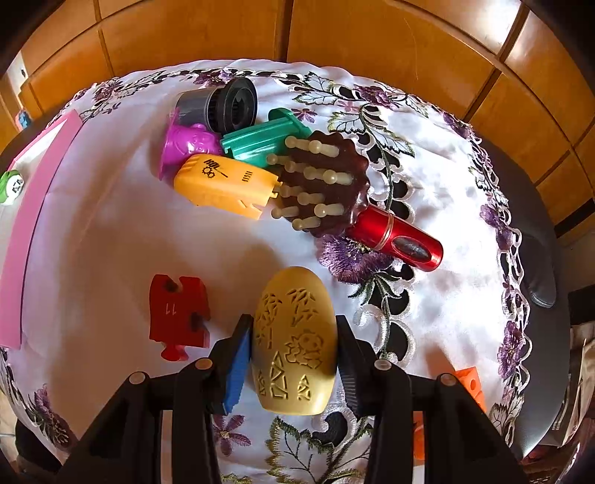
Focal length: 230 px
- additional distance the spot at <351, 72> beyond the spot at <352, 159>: 178 millimetres
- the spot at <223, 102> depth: 127 millimetres
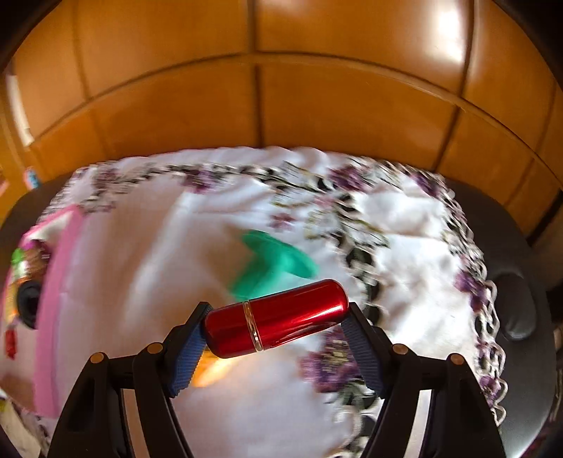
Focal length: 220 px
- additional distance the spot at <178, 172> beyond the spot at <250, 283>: 131 millimetres
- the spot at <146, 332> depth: 153 millimetres
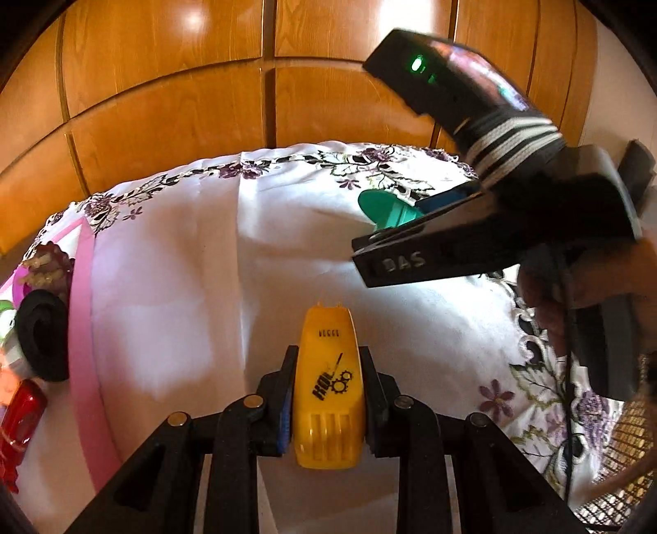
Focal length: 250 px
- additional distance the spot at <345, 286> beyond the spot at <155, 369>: 57 millimetres
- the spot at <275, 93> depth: 324 millimetres
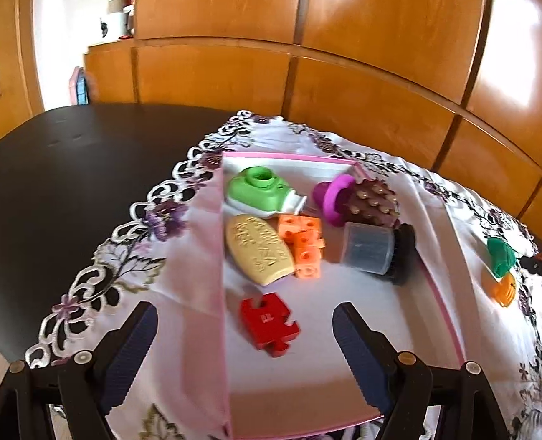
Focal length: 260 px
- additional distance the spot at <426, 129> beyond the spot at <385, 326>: 274 millimetres
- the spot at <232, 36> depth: 421 millimetres
